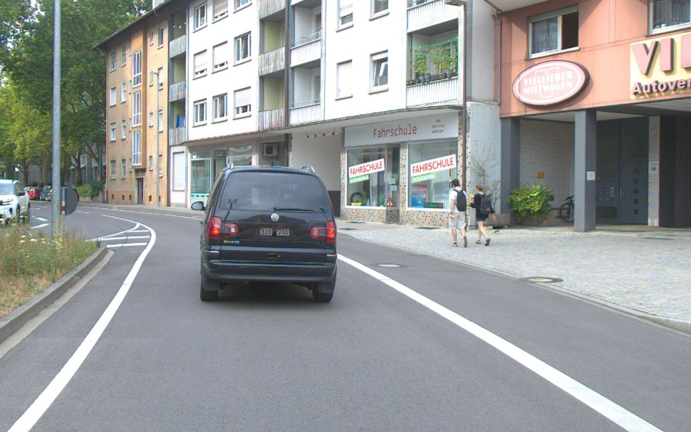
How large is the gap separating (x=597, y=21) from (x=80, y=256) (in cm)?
1645

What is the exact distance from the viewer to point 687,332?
29.5ft

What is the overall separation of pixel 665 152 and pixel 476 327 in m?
18.6

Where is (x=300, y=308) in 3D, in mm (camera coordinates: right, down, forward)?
(-555, 1071, 9076)

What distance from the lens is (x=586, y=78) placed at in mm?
22256

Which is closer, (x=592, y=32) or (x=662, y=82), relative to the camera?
(x=662, y=82)

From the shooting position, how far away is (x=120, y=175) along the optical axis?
59432 mm

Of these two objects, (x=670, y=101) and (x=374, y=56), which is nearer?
(x=670, y=101)

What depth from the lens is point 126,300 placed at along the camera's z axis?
928 cm

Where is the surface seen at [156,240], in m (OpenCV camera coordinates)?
(-4.69, 0.57, 18.37)

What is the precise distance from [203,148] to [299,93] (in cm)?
1160

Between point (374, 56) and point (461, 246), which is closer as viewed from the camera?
point (461, 246)

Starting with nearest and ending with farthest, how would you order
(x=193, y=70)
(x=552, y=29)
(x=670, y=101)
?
(x=670, y=101), (x=552, y=29), (x=193, y=70)

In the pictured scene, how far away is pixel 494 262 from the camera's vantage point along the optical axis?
52.1 ft

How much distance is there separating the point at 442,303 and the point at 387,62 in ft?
71.3

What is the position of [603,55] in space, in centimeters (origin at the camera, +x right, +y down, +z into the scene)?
(753, -446, 2194)

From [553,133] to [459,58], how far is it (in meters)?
4.43

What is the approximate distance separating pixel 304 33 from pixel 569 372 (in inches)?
1208

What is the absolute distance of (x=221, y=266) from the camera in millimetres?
8621

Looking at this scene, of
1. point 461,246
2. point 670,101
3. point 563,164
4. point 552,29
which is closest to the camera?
point 461,246

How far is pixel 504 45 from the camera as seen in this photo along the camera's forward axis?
25.3 meters

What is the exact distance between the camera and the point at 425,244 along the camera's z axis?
20.3 meters

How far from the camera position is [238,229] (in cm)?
866
